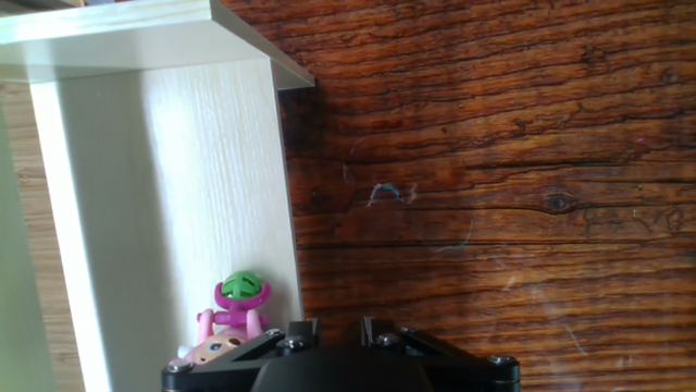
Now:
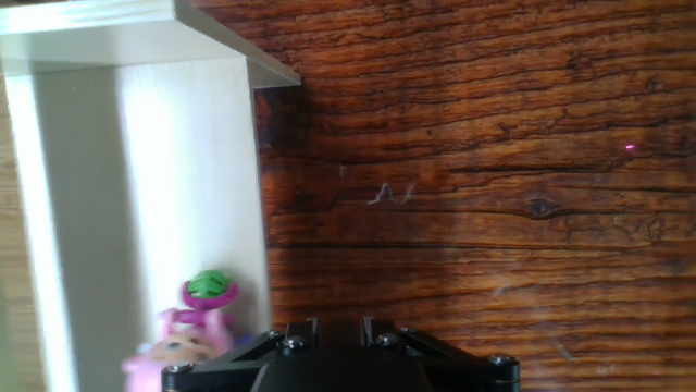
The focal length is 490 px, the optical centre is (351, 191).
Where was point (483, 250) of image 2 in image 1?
[502, 247]
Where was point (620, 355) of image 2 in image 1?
[642, 348]
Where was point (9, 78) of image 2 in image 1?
[34, 85]
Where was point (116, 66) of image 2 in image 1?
[142, 70]
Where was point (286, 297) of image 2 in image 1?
[307, 299]
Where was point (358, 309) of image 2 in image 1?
[378, 309]
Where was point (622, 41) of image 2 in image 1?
[635, 34]
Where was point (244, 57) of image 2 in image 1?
[268, 58]
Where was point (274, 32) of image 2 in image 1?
[286, 34]
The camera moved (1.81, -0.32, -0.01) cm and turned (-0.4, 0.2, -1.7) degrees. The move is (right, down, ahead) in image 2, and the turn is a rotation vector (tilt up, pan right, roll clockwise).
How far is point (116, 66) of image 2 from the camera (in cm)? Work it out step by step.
Same point in image 1: (142, 70)
Lens distortion: small
With the camera's turn undone = (142, 70) rotated by (0.4, -0.2, 1.7) degrees = (143, 60)
Disparity in x = 143 − 116 = 27 px
Pixels from centre = 143 − 351 = -208 px
Depth = (focal length × move right − pixels from centre × move ahead) / disparity = (490 × 1.81 − (-208) × (-0.01)) / 27 = (886.9 − 2.08) / 27 = 884.82 / 27 = 32.8 cm
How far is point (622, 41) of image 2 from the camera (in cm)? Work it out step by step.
Same point in image 1: (635, 34)
Lens distortion: small
With the camera's turn undone = (635, 34) rotated by (0.4, -0.2, 1.7) degrees = (638, 39)
Disparity in x = 638 − 622 = 16 px
Pixels from centre = 638 − 351 = 287 px
Depth = (focal length × move right − pixels from centre × move ahead) / disparity = (490 × 1.81 − 287 × (-0.01)) / 16 = (886.9 − (-2.87)) / 16 = 889.77 / 16 = 55.6 cm
